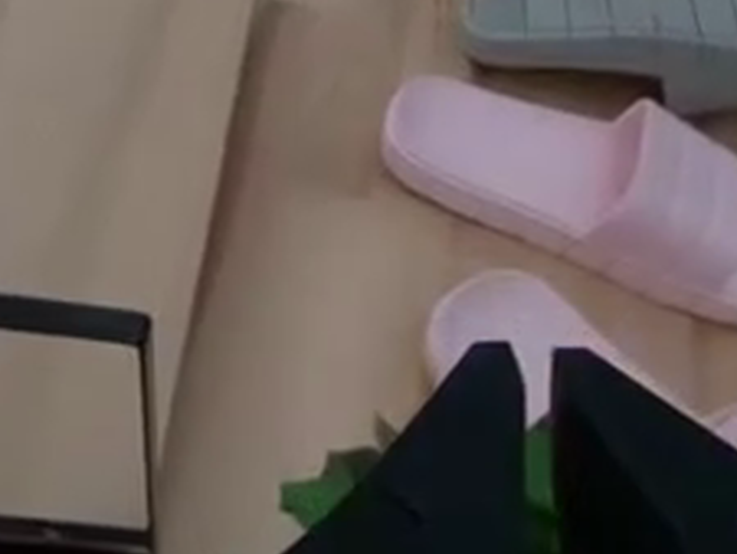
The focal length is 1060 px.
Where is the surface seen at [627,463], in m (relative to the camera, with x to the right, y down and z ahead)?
(0.019, 0.014, 0.078)

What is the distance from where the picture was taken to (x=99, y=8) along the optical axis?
1.923 ft

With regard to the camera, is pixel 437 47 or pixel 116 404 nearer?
pixel 116 404

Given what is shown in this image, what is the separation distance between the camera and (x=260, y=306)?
0.529m

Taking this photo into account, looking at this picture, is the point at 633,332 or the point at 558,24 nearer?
the point at 633,332

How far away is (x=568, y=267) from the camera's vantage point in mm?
571

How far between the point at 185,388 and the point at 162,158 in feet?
0.371

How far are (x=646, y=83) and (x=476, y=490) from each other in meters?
0.639

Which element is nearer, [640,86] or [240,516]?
[240,516]

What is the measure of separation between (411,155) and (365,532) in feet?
1.691

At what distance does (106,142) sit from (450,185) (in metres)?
0.180

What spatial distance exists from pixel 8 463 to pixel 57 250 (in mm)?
106

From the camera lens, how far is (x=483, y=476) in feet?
0.250

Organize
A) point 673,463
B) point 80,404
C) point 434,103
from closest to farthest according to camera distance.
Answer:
1. point 673,463
2. point 80,404
3. point 434,103

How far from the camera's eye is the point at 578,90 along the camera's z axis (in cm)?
65.9

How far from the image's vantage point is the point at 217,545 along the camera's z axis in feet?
1.481

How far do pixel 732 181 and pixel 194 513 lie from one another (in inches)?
12.76

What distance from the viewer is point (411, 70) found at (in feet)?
2.134

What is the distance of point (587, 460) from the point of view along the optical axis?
88 mm

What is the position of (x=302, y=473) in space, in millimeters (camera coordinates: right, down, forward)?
(-28, 86, 476)

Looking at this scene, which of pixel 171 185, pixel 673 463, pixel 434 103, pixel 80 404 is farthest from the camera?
pixel 434 103

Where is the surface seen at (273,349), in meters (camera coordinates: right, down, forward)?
(-0.044, 0.034, 0.513)

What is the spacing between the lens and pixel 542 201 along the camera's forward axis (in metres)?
0.568
